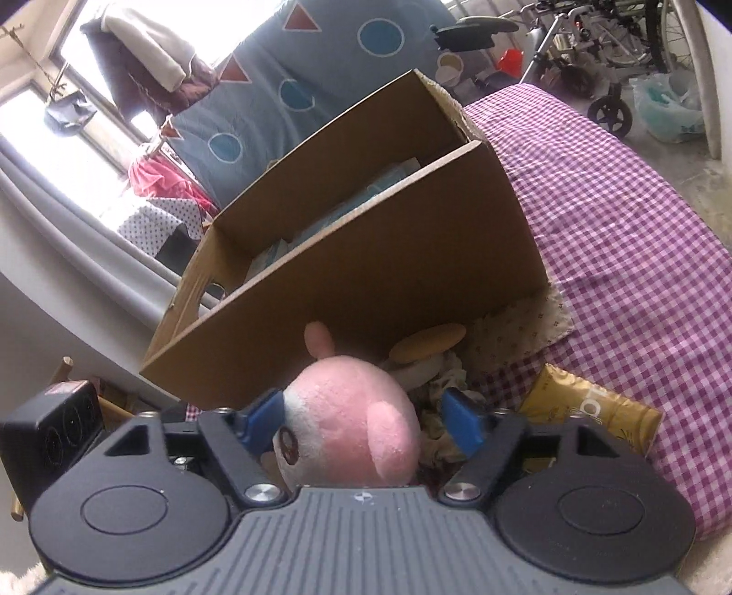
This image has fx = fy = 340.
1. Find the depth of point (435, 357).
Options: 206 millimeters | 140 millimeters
206 millimeters
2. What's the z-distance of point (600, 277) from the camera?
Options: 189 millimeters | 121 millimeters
189 millimeters
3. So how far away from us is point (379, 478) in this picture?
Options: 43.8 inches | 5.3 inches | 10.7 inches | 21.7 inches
5.3 inches
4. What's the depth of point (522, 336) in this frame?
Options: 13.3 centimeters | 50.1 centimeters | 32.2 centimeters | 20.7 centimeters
20.7 centimeters
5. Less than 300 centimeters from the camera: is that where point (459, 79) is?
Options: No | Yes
Yes
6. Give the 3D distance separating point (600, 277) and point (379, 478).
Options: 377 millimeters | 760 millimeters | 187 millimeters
187 millimeters
